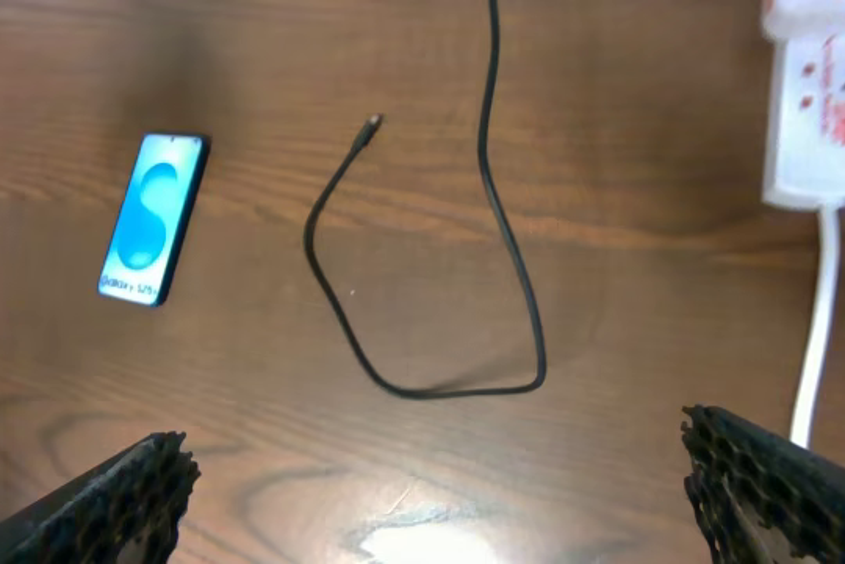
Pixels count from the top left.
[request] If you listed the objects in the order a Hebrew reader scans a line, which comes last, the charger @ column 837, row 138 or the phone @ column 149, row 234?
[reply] The phone
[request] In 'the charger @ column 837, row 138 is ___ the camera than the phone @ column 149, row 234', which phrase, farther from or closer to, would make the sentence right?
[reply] Closer to
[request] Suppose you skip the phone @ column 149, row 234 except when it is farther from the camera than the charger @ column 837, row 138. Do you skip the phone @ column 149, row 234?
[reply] No
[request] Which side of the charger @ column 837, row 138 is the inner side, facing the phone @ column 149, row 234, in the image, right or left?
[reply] Left
